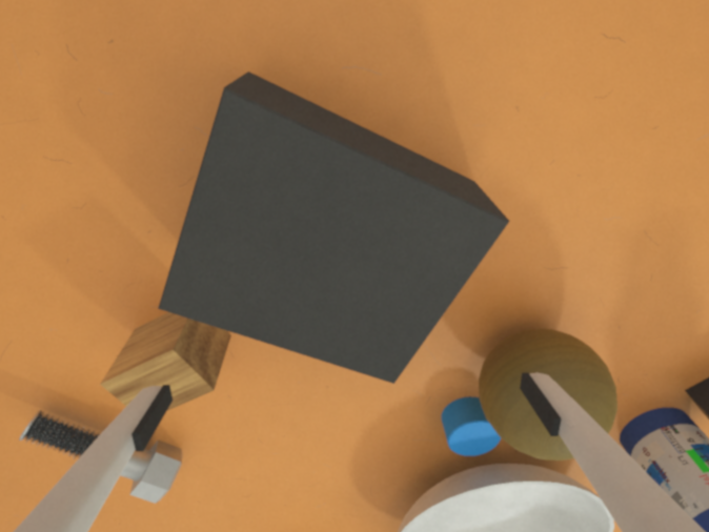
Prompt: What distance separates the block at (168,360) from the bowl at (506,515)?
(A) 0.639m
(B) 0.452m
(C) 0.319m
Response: C

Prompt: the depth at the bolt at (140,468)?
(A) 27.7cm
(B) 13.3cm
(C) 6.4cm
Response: A

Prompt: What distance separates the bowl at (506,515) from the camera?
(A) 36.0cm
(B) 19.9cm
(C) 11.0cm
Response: A

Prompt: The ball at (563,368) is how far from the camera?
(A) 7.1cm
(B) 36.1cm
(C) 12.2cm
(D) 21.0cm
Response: D

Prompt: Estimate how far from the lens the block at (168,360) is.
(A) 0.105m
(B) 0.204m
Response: B

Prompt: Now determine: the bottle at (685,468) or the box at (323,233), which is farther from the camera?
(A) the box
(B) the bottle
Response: B

